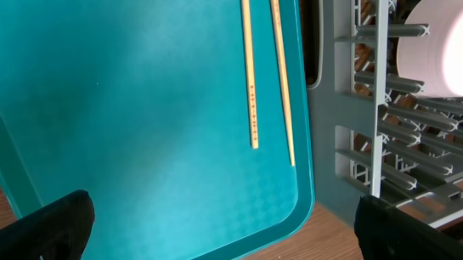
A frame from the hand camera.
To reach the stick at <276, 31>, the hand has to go right.
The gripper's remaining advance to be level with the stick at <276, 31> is 223 mm.
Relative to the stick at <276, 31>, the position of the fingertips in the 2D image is lower.
